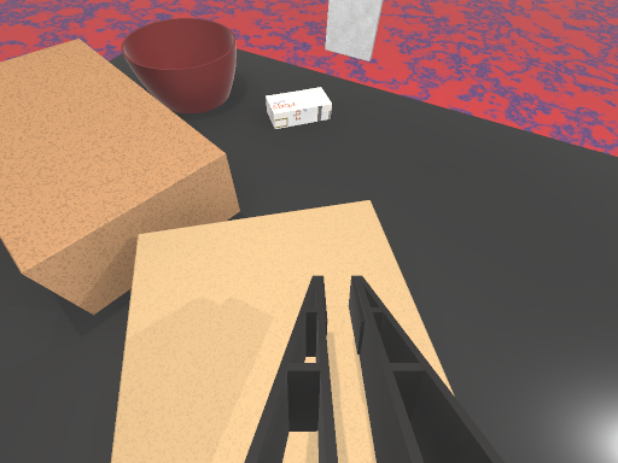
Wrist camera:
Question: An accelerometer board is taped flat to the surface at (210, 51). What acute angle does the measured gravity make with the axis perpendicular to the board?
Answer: 73 degrees

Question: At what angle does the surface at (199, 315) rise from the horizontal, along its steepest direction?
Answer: 0 degrees

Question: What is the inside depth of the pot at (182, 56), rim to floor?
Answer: 5.1 cm

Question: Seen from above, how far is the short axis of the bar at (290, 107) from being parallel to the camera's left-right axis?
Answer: 67 degrees

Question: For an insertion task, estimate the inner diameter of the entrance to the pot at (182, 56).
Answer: 10.4 cm

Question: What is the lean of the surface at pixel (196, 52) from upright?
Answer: 18 degrees

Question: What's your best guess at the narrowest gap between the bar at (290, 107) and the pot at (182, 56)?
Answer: 4.0 cm

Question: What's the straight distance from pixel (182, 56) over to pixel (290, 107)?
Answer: 15.6 cm

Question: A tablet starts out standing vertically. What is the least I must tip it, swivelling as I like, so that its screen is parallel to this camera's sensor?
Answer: 56 degrees

